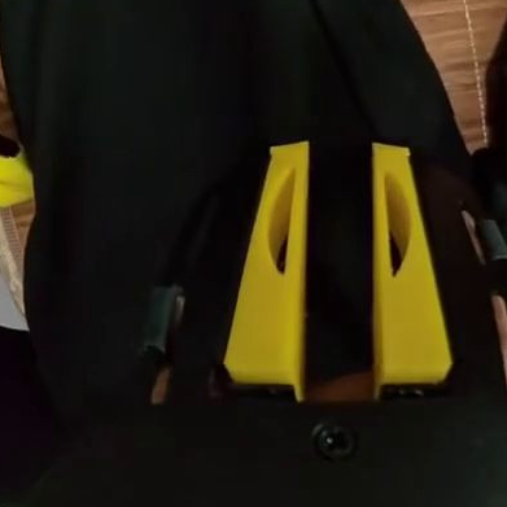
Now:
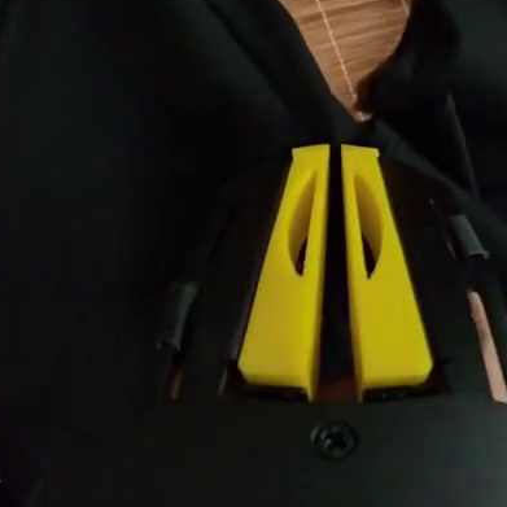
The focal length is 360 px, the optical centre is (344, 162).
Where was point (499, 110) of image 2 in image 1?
out of view
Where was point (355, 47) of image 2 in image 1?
out of view
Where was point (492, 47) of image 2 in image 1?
out of view
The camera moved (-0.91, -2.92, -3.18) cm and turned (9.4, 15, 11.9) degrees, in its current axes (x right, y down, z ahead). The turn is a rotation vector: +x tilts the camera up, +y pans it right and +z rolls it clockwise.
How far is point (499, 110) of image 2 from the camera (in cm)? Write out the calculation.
Match in image 1: out of view, so can't triangulate
Depth by eye ≈ 22.5 cm
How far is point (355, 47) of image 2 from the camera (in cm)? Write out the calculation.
Match in image 1: out of view, so can't triangulate
Depth by eye ≈ 22.0 cm
